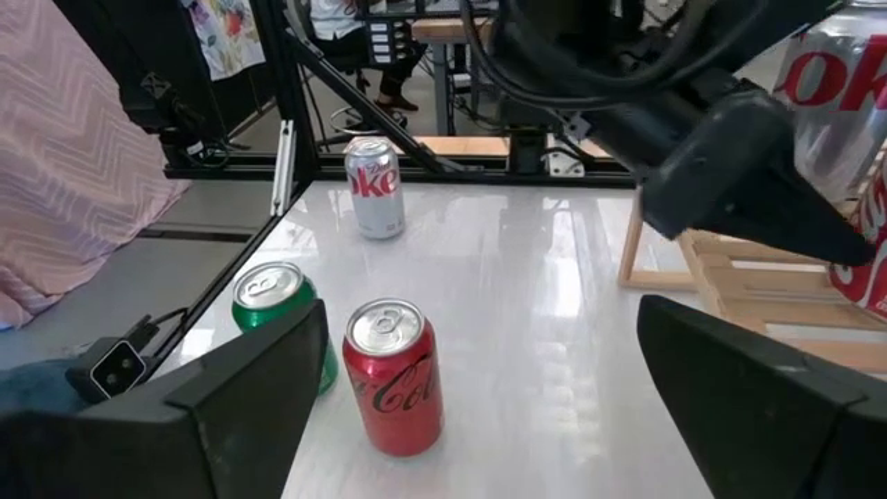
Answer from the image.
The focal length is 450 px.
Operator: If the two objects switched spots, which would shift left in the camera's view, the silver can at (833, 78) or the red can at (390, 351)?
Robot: The silver can
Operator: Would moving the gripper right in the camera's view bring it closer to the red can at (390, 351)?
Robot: No
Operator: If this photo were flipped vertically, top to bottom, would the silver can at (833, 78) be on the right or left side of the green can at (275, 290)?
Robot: Right
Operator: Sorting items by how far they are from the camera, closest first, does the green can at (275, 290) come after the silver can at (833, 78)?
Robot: Yes
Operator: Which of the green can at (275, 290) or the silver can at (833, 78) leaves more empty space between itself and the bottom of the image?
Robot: The silver can
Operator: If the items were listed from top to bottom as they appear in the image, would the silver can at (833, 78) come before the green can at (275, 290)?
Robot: Yes
